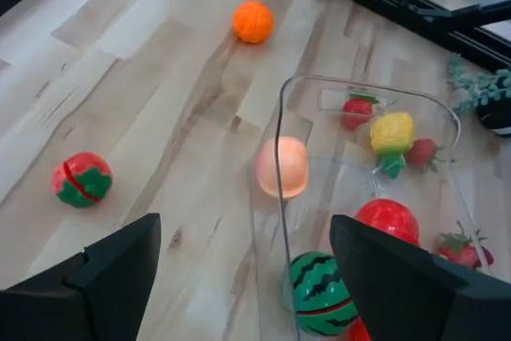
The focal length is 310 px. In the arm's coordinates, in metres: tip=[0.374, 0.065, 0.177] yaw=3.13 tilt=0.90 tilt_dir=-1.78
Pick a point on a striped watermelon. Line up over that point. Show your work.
Striped watermelon: at (80, 181)
Where the gripper would land: (183, 298)
Error right in the image ~ -0.089 m
Error up in the image ~ 0.074 m
Image right, in the arm's axes = (cos(yaw), sin(yaw)) = (cos(3.13), sin(3.13)) = (-1.000, 0.012)
Image up, in the arm's axes = (-sin(yaw), cos(yaw)) = (-0.012, -1.000)
Move = error right * image right + error up * image up = -0.089 * (-1.000, 0.012) + 0.074 * (-0.012, -1.000) = (0.088, -0.075) m
New position = tip + move = (0.374, 0.065) + (0.088, -0.075) = (0.462, -0.010) m
Length of the move = sqrt(0.088**2 + (-0.075)**2) = 0.116 m
Lined up already (within 0.02 m)? 0.116 >= 0.02, so no
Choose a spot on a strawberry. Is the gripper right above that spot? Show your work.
Strawberry: at (419, 156)
Where the gripper would land: (183, 298)
Error right in the image ~ 0.270 m
Error up in the image ~ 0.163 m
Image right, in the arm's axes = (cos(yaw), sin(yaw)) = (cos(3.13), sin(3.13)) = (-1.000, 0.012)
Image up, in the arm's axes = (-sin(yaw), cos(yaw)) = (-0.012, -1.000)
Move = error right * image right + error up * image up = 0.270 * (-1.000, 0.012) + 0.163 * (-0.012, -1.000) = (-0.272, -0.160) m
New position = tip + move = (0.374, 0.065) + (-0.272, -0.160) = (0.102, -0.095) m
Length of the move = sqrt((-0.272)**2 + (-0.160)**2) = 0.316 m
Lined up (within 0.02 m)? 0.316 >= 0.02, so no
